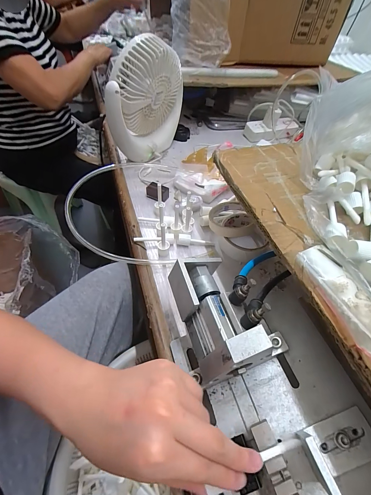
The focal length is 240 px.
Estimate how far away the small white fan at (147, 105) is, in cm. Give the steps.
Endpoints: (144, 33), (144, 162)
Real size ≈ 26.7 cm
Size in pixels = 162 − 33 = 129 px
Distance from the camera = focal length × real size / size in pixels = 240 × 26.7 / 129 = 49.7 cm
